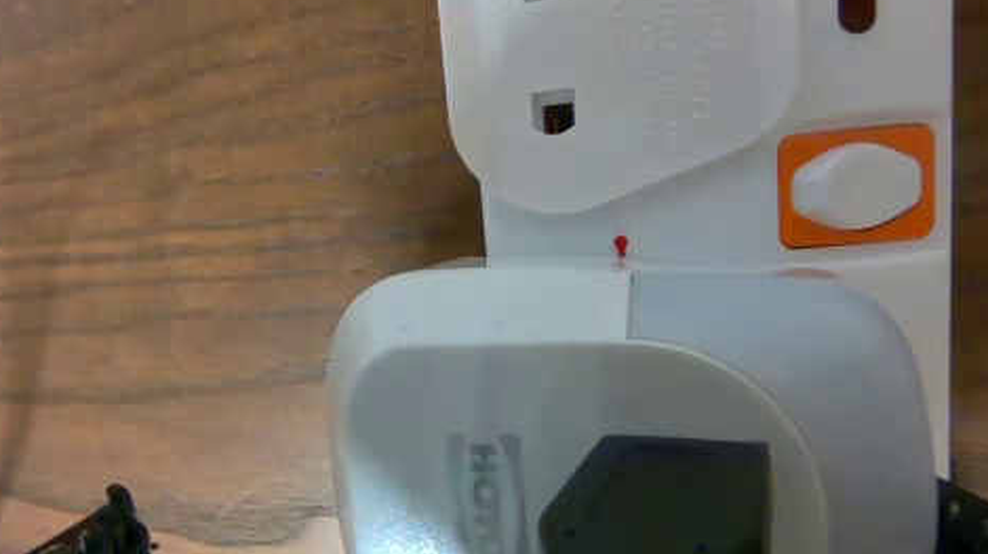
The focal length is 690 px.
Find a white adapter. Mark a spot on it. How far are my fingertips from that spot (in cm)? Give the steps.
Where the fingertips would meet: at (466, 542), depth ≈ 9.5 cm
White adapter: at (700, 55), depth ≈ 8.9 cm
Ahead = object depth - fingertip depth = 8.9 - 9.5 = -0.6 cm
Right of the fingertips ≈ 3.1 cm
Down from the fingertips ≈ -6.6 cm
Total distance = √(ahead² + right² + down²) = √((-0.6)² + 3.1² + (-6.6)²) = 7.3 cm
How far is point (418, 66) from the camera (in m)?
0.132
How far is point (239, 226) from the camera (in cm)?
15.1
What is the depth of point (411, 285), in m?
0.083
